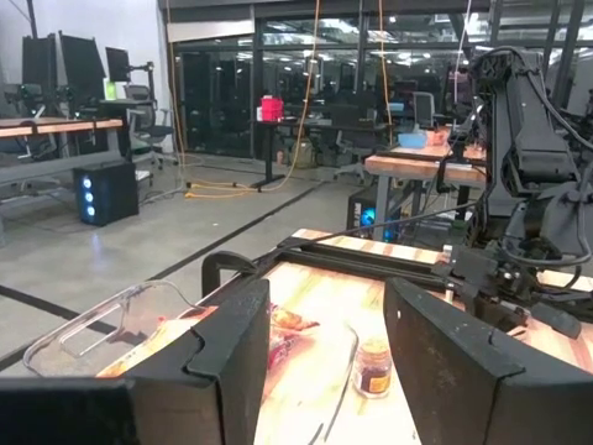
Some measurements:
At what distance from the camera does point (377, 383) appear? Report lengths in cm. 43.1 centimeters
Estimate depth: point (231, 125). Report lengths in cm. 528.8 centimeters
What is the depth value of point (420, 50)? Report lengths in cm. 416.6 centimeters
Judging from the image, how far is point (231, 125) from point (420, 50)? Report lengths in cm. 248.0 centimeters
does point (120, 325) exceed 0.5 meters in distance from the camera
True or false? False
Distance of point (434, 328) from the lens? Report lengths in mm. 76 millimeters
